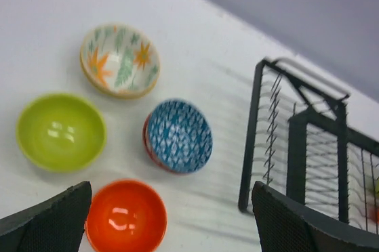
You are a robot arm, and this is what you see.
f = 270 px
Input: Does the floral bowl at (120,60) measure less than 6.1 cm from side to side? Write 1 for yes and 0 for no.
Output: 0
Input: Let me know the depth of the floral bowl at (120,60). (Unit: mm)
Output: 448 mm
